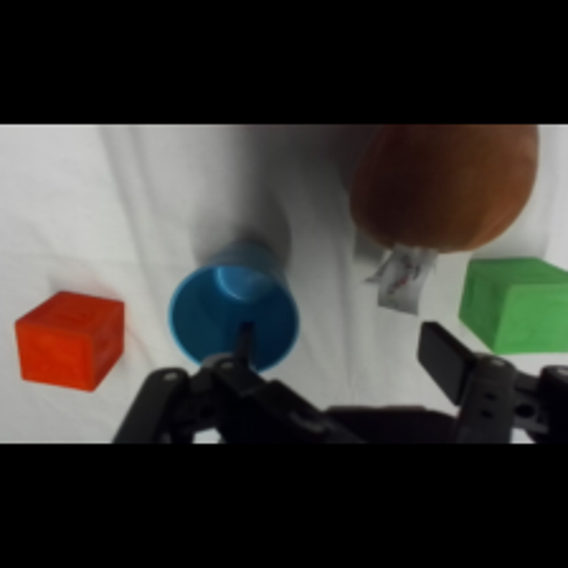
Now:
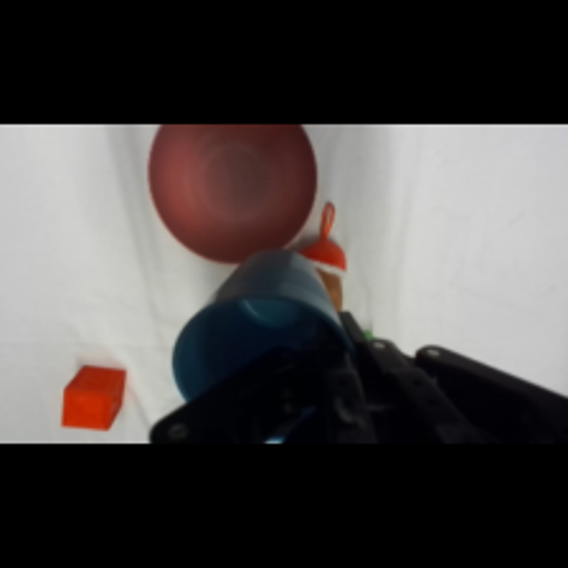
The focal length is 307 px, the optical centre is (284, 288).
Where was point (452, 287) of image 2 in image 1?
out of view
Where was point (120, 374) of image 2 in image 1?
[115, 307]
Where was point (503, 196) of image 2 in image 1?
out of view
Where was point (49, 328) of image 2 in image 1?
[1, 227]
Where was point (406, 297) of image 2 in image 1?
out of view
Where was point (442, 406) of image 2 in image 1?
on the gripper
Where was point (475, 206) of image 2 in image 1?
out of view
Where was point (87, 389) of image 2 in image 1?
[54, 325]
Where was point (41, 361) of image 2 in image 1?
[0, 280]
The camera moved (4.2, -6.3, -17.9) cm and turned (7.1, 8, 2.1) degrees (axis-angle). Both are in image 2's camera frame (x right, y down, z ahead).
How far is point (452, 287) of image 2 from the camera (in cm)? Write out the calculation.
Same point in image 1: out of view, so can't triangulate
Estimated depth ≈ 46.3 cm
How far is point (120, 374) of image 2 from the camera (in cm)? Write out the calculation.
Same point in image 1: (115, 307)
Lens distortion: small
Without the rotation = (115, 307) rotated by (-7.1, -8, -2.1) degrees = (52, 357)
Disparity in x = 52 - 120 = -68 px
Pixels from centre = 52 - 284 = -232 px
Depth = (focal length · move right - pixels from centre · move ahead) / disparity = (307 · 4.2 - (-232) · (-17.9)) / (-68) = (1289.4 - 4152.8) / (-68) = -2863.4 / (-68) = 42.1 cm
